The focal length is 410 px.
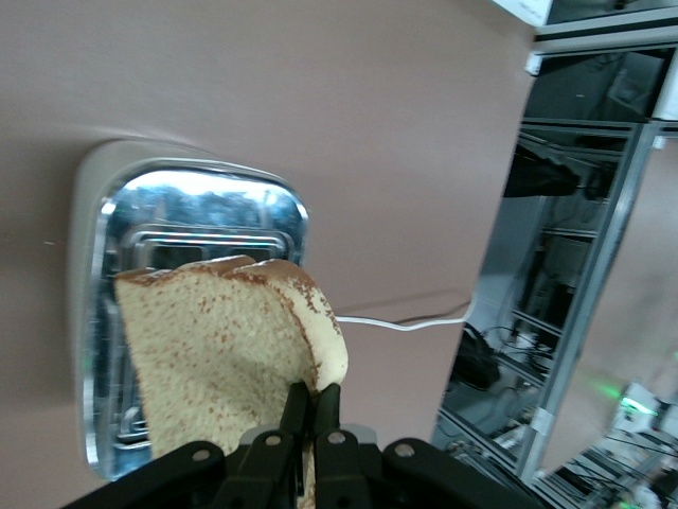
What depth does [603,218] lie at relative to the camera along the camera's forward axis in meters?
1.180

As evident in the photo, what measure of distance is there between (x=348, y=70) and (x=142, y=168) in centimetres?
33.6

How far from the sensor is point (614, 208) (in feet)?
3.769

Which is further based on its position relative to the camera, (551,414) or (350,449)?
(551,414)

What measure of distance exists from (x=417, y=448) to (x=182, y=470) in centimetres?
6.1

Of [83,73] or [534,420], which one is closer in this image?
[83,73]

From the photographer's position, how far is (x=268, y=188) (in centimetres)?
29.6

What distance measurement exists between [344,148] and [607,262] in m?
1.019

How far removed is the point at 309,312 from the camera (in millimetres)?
162

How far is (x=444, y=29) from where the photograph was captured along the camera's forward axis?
56.9cm

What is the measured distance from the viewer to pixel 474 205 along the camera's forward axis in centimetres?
72.2

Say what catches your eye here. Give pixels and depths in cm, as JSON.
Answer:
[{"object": "toaster", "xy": [196, 228], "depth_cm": 27.0}, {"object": "slice", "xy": [229, 356], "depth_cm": 17.2}]

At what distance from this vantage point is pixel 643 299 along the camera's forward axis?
4.702 feet

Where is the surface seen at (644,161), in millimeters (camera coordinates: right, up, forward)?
(825, 257, 1106)

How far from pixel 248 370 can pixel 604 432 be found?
78.78 inches

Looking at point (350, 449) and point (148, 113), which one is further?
point (148, 113)

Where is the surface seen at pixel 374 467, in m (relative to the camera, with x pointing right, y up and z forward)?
(0.009, -0.057, 0.110)

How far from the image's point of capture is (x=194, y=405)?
18.1 centimetres
